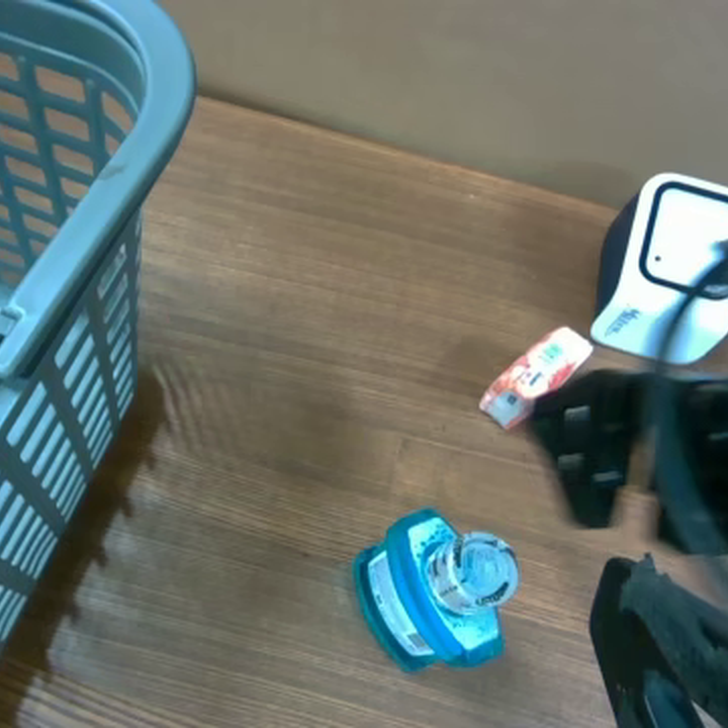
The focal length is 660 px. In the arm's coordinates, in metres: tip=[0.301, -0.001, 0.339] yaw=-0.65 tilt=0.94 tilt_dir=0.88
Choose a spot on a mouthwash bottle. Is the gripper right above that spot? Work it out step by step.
Mouthwash bottle: at (435, 575)
Going straight down, the gripper lands at: (226, 679)
Offset right in the picture ≈ 0.091 m
Offset up in the picture ≈ 0.039 m
Picture right, in the arm's axes = (cos(yaw), sin(yaw)) = (cos(-0.65), sin(-0.65)) = (0.796, -0.605)
Picture up, in the arm's axes = (-sin(yaw), cos(yaw)) = (0.605, 0.796)
Move = offset right * picture right + offset up * picture up = 0.091 * (0.796, -0.605) + 0.039 * (0.605, 0.796) = (0.096, -0.024) m
Goal = tip + move = (0.301, -0.001) + (0.096, -0.024) = (0.397, -0.025) m
Length of the move = sqrt(0.096^2 + (-0.024)^2) = 0.099 m
Lined up (within 0.02 m)? 0.099 >= 0.02, so no
